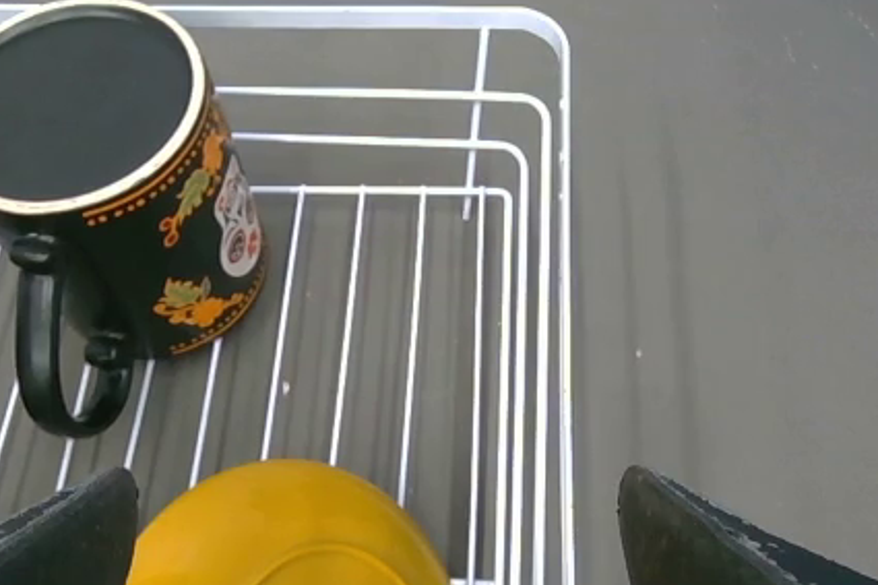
Q: Camera stays still; the mug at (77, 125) moves. Right or left to be horizontally centred?
A: Right
Q: Is the gripper opening of 23 centimetres too narrow to fit around the mug? Return a boolean.
A: False
